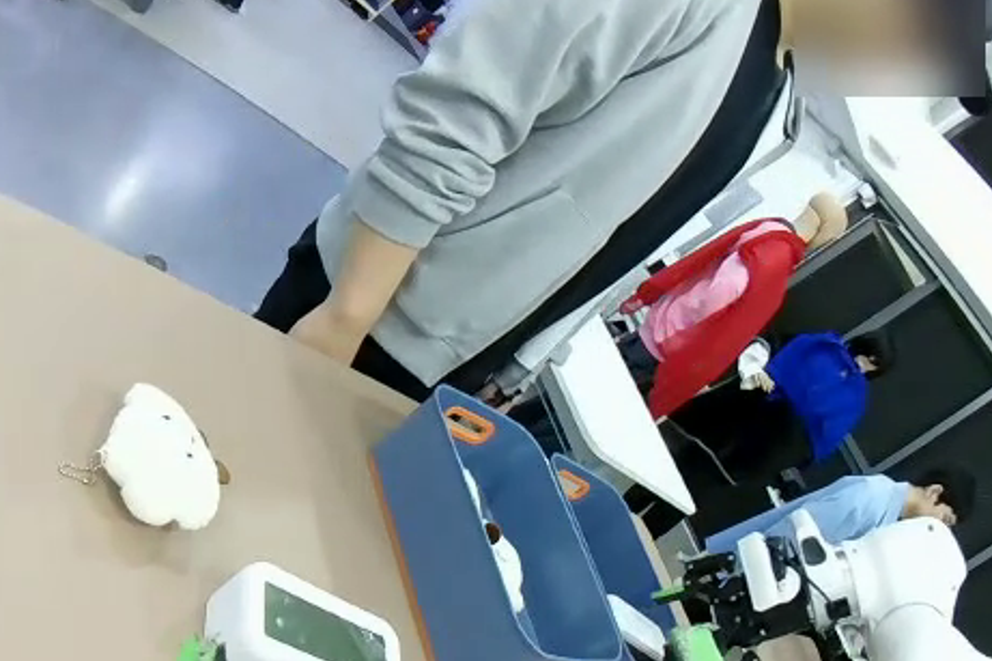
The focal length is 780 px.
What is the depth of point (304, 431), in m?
0.68
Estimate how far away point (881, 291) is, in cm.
375.0
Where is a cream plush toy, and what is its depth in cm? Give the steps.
Location: (158, 459)
Opposite edges: (120, 412), (204, 524)
Apparent size = √((204 − 120)² + (524 − 412)²) = 140 px
True size ≈ 9.0 cm
Distance = focal length × true size / apparent size = 780 × 9.0 / 140 = 50.1 cm
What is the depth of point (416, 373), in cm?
92.9
